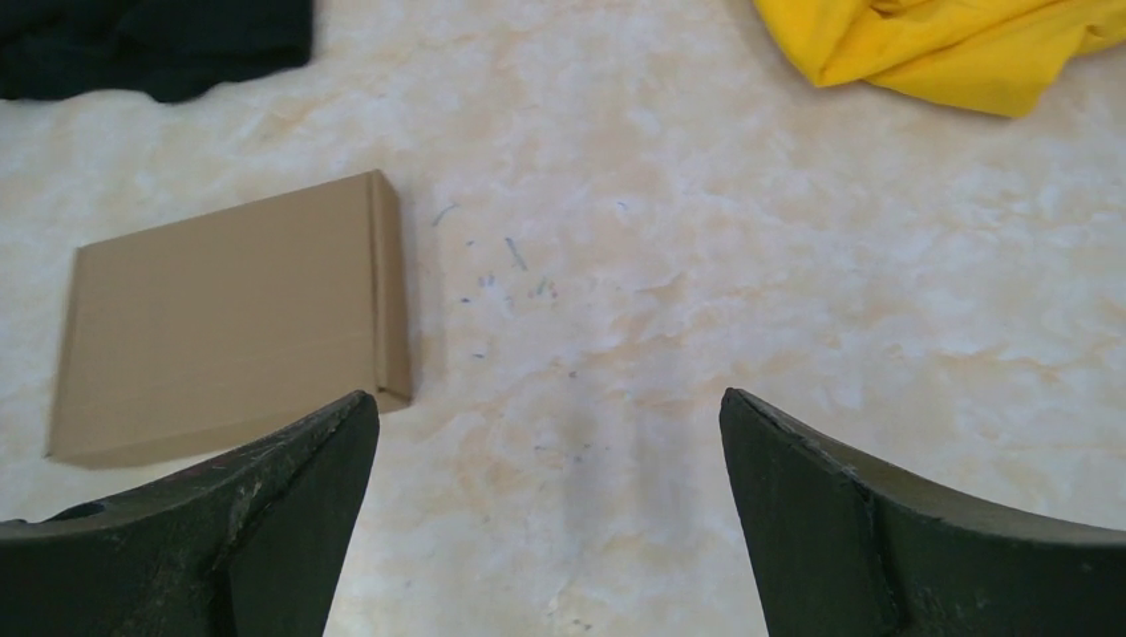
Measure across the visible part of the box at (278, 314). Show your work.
Physical size ≈ 20.4 cm
Endpoints: (60, 365), (404, 285)
Size in pixels = √((404 - 60)² + (365 - 285)²) = 353 px
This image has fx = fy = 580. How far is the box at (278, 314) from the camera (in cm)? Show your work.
Distance from the camera = focal length × physical size / size in pixels = 580 × 20.4 / 353 = 33.5 cm
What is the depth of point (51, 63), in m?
0.437
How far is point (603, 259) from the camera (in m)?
0.317
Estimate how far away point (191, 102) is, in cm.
41.6
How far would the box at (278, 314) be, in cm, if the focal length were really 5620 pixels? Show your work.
Distance from the camera = focal length × physical size / size in pixels = 5620 × 20.4 / 353 = 324.8 cm
